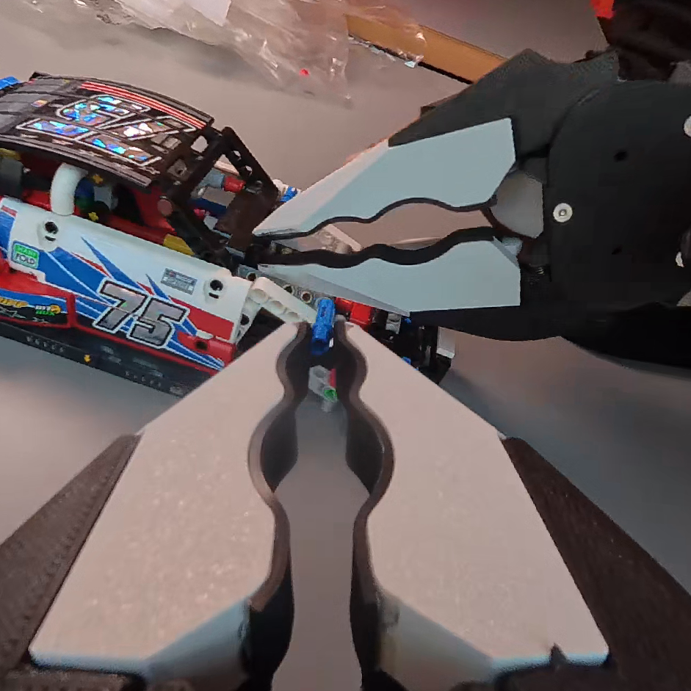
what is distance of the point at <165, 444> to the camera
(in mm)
92 mm

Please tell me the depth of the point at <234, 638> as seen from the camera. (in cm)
7 cm

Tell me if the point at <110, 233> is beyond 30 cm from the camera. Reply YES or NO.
NO

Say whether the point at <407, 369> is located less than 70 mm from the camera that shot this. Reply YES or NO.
NO

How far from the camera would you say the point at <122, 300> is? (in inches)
9 in

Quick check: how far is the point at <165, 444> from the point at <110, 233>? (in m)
0.15 m

